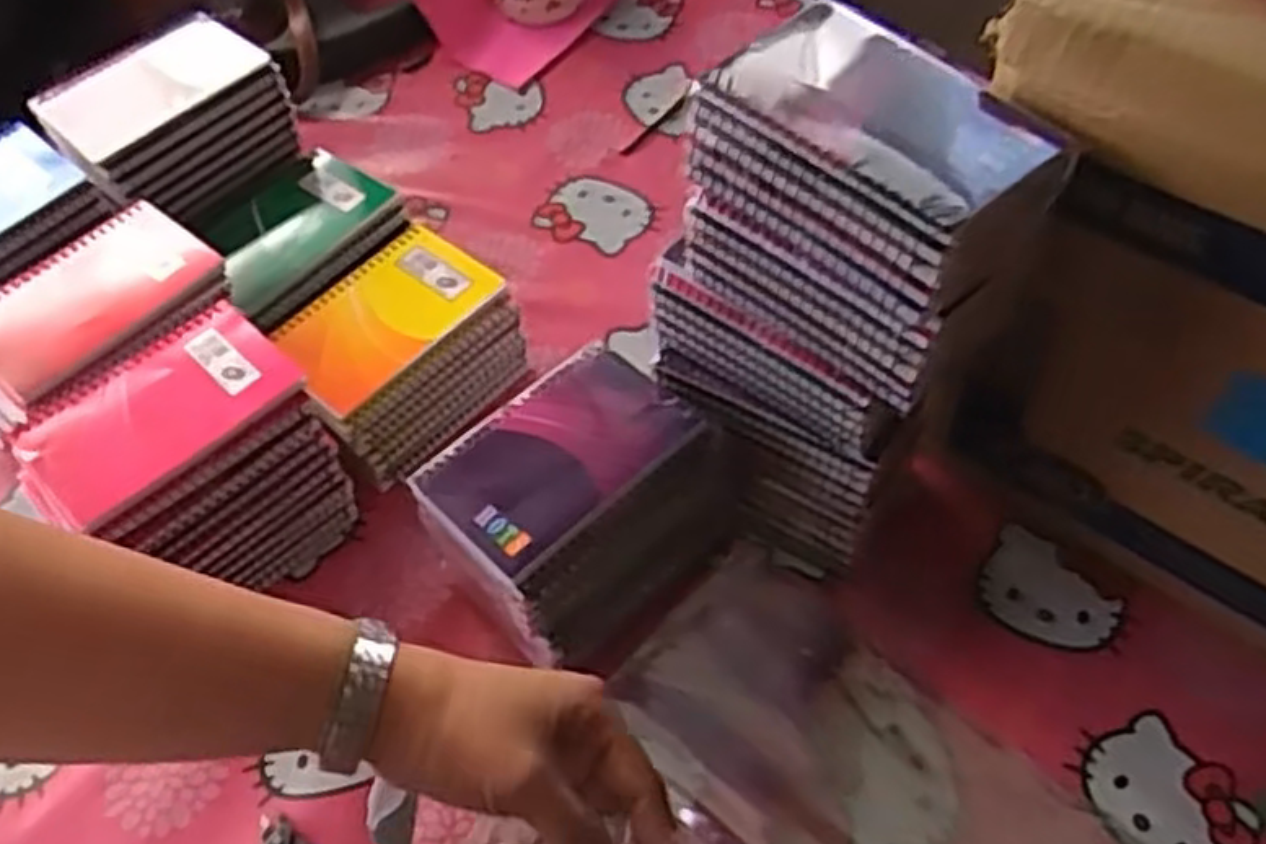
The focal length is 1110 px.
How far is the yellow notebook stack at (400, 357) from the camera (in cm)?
69.7
